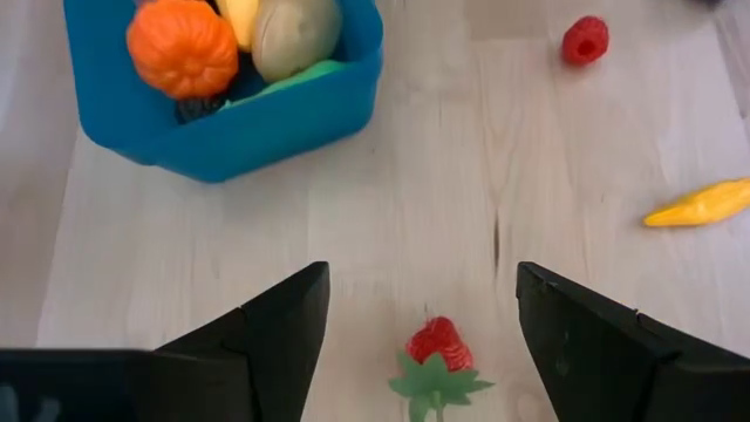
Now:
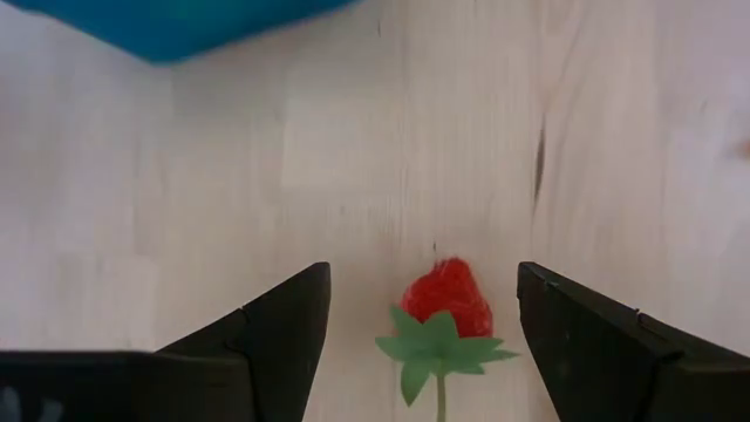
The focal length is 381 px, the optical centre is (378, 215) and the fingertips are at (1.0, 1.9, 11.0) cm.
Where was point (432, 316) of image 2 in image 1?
[428, 358]
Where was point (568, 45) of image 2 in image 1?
[508, 156]
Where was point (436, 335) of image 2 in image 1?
[432, 372]
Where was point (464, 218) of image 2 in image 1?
[445, 286]
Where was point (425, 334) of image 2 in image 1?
[424, 372]
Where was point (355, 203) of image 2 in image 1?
[364, 279]
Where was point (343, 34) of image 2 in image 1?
[348, 156]
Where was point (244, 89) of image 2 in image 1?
[275, 200]
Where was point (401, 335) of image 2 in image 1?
[406, 375]
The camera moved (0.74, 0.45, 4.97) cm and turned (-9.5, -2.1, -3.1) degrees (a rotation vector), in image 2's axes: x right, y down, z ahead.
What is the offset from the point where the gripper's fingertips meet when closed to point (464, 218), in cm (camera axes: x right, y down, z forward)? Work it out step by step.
In image 1: (445, 286)
Lens distortion: small
Without the rotation = (445, 286) rotated by (9.5, 2.1, 3.1) degrees = (456, 226)
Shift in x = 456 - 464 = -8 px, too small to triangulate
Depth by eye: about 13.4 cm
Right of the camera = (x - centre x) * depth / focal length = (464 - 378) * 13.4 / 381 = 3.0 cm
Down from the camera = (y - centre y) * depth / focal length = (218 - 215) * 13.4 / 381 = 0.1 cm
From the fingertips = (right, down, depth) - fingertips = (3.0, 0.1, 13.4) - (1.0, 1.9, 11.0) = (2.0, -1.8, 2.4) cm
Would the fingertips close on that exact spot? no
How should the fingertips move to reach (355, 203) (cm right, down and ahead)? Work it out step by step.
In image 1: (364, 279)
Lens distortion: small
Without the rotation = (364, 279) rotated by (9.5, 2.1, 3.1) degrees = (376, 215)
Shift in x = 376 - 355 = 21 px
Pixels from centre = 376 - 378 = -2 px
Depth = (focal length * move right - pixels from centre * move ahead) / shift = (381 * 0.74 - (-2) * 4.97) / 21 = (281.94 - (-9.94)) / 21 = 291.88 / 21 = 13.9 cm
Right of the camera = (x - centre x) * depth / focal length = (355 - 378) * 13.9 / 381 = -0.8 cm
Down from the camera = (y - centre y) * depth / focal length = (203 - 215) * 13.9 / 381 = -0.4 cm
From the fingertips = (right, down, depth) - fingertips = (-0.8, -0.4, 13.9) - (1.0, 1.9, 11.0) = (-1.8, -2.3, 2.9) cm
Would the fingertips close on that exact spot? no
